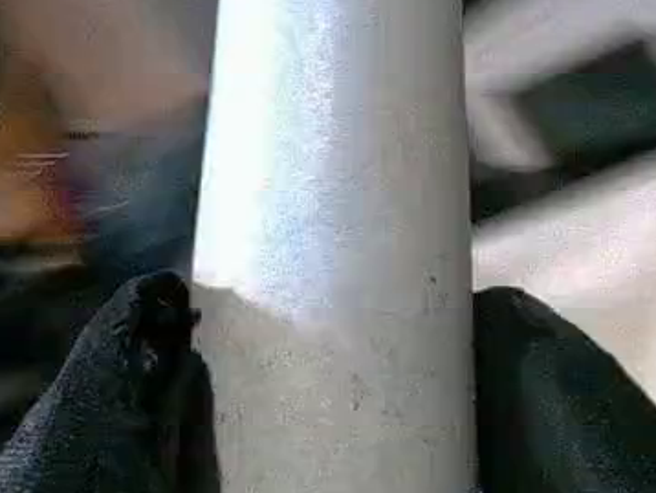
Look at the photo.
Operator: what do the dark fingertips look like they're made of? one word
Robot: Rubber
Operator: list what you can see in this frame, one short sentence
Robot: A pale grey cylinder-like object between two dark gripper fingers, with a blurry background that has a dark rectangular patch on the right.
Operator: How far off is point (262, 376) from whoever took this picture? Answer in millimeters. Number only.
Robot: 86
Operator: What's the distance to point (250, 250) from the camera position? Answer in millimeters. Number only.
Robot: 92
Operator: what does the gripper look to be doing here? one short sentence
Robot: It seems to be holding or closing on a pale, rounded object between its two fingers.
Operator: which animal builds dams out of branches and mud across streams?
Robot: The beaver
